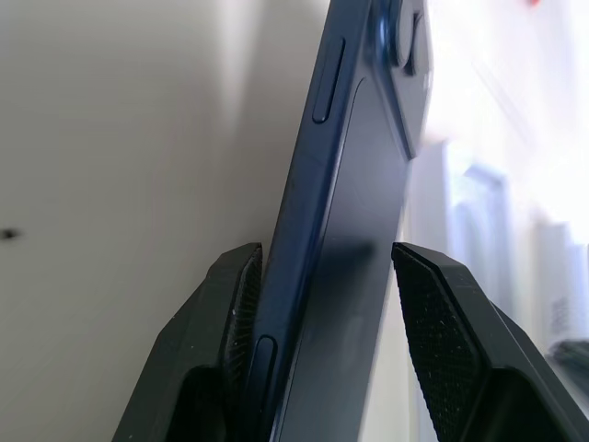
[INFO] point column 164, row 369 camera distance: 6.1cm
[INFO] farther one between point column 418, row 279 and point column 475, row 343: point column 418, row 279
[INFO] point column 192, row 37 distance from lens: 10.7cm
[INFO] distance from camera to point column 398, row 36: 10.5cm
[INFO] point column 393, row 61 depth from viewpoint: 10.8cm
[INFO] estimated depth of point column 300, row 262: 7.3cm
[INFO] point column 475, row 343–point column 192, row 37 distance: 10.7cm
